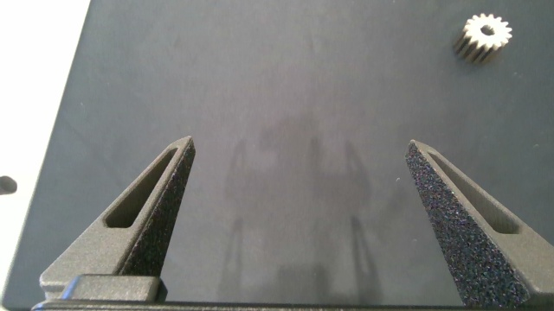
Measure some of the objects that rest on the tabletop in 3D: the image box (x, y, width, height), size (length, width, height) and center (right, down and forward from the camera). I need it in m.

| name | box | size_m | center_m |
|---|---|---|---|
| small metal gear | [454, 13, 58, 50] | [0.041, 0.041, 0.026] | [0.207, -0.117, 0.285] |

